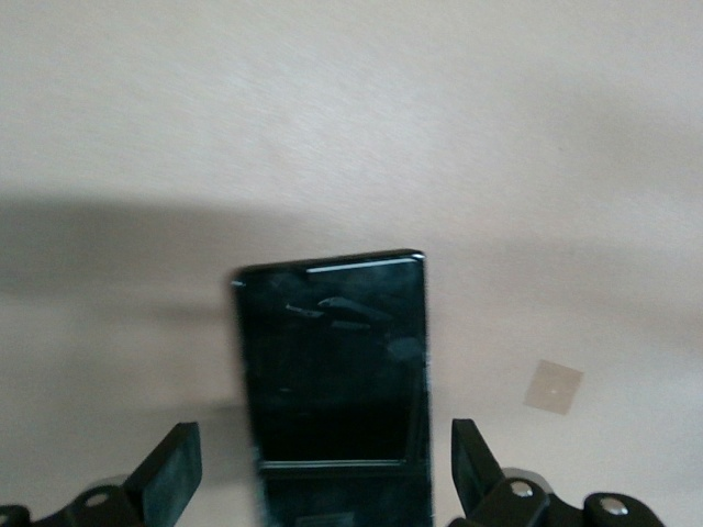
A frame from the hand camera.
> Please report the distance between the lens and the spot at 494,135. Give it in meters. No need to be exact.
roughly 0.18 meters
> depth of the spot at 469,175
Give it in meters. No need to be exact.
roughly 0.18 meters
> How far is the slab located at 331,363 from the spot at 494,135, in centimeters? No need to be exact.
roughly 11 centimeters
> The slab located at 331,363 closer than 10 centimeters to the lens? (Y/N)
N
